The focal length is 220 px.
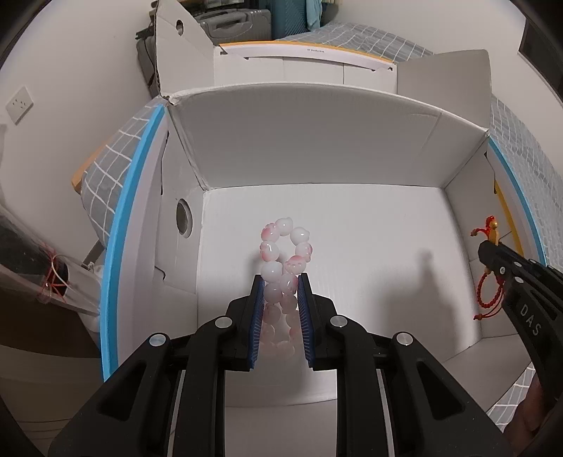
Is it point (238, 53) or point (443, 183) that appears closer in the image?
point (443, 183)

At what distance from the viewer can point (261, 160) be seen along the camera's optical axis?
7.83 inches

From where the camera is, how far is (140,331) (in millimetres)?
87

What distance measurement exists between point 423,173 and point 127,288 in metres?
0.304

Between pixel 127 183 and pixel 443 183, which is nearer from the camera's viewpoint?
pixel 127 183

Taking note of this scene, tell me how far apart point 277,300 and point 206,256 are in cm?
10.9

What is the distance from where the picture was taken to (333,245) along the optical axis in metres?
0.208

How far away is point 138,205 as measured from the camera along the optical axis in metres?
0.098

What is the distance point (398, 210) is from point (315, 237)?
11.1 centimetres

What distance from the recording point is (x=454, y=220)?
0.227 metres

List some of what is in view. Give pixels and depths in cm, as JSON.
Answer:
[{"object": "open white cardboard box", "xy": [316, 154], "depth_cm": 19.6}]

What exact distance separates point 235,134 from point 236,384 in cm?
21.6

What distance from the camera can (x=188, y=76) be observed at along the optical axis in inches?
6.58

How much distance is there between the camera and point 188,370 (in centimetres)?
4.9

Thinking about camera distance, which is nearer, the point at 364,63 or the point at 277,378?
the point at 277,378

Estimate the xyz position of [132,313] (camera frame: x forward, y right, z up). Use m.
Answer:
(0.083, -0.072, -0.041)

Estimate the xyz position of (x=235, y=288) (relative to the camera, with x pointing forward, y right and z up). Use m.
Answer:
(0.189, -0.041, -0.052)

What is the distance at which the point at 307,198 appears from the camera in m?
0.229
